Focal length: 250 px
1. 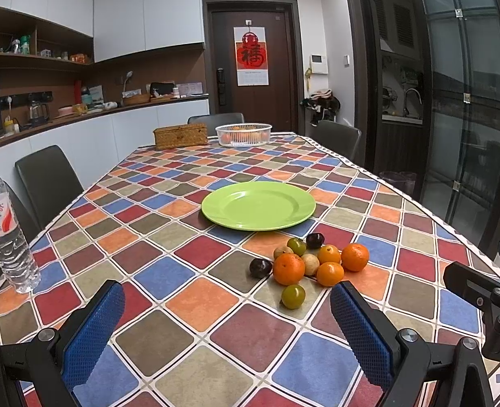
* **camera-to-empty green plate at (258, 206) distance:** 0.50 meters
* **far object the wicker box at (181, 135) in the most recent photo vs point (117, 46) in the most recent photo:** point (117, 46) in the most recent photo
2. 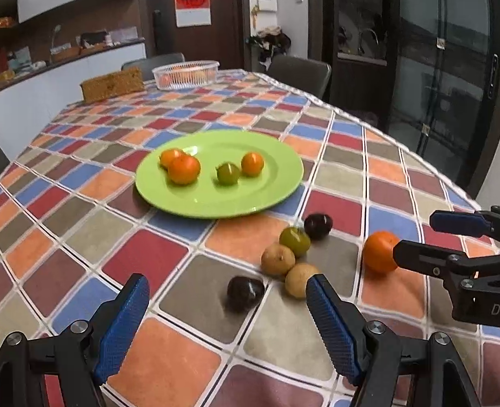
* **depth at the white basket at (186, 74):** 0.79 meters
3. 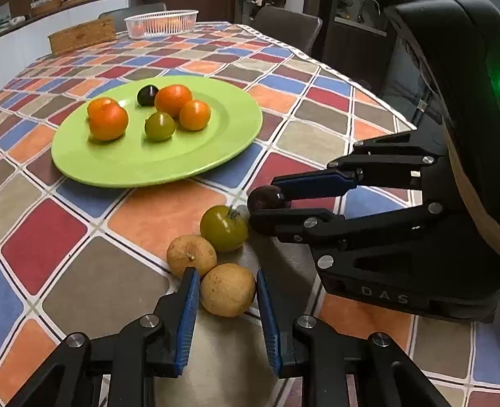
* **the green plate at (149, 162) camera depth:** 0.19 meters
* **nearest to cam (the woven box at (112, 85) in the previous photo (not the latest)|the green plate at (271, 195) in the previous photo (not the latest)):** the green plate
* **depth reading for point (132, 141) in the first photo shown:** 2.02 meters
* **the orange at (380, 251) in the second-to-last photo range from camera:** 0.19 meters
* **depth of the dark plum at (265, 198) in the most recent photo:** 0.16 meters
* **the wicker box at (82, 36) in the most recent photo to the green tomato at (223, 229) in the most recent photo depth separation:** 0.44 meters
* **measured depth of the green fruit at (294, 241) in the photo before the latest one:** 0.21 meters
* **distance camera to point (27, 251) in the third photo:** 0.13 meters
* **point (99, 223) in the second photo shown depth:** 0.25 meters
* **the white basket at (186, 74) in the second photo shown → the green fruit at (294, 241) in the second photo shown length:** 0.81 meters
